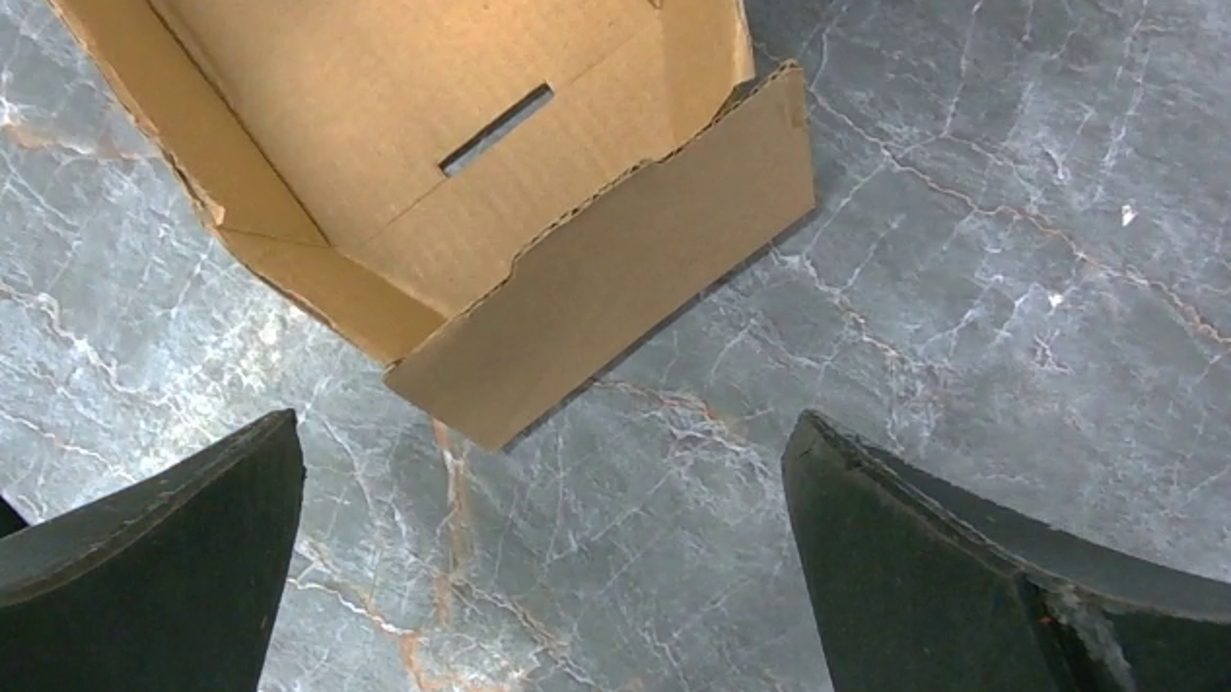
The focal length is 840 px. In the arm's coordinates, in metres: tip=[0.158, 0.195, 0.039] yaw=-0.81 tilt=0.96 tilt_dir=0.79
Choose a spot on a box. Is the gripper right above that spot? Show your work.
Box: pixel (419, 49)
Where the gripper would land: (548, 422)
Error right in the image: about -0.029 m
Error up in the image: about 0.083 m
Image right, in the arm's axes = (cos(yaw), sin(yaw)) = (cos(-0.81), sin(-0.81)) = (0.689, -0.724)
Image up, in the arm's axes = (-sin(yaw), cos(yaw)) = (0.724, 0.689)
Move = error right * image right + error up * image up = -0.029 * (0.689, -0.724) + 0.083 * (0.724, 0.689) = (0.040, 0.078) m
New position = tip + move = (0.158, 0.195) + (0.040, 0.078) = (0.198, 0.273) m
Length of the move = sqrt(0.040^2 + 0.078^2) = 0.088 m
Lined up (within 0.02 m)? 0.088 >= 0.02, so no
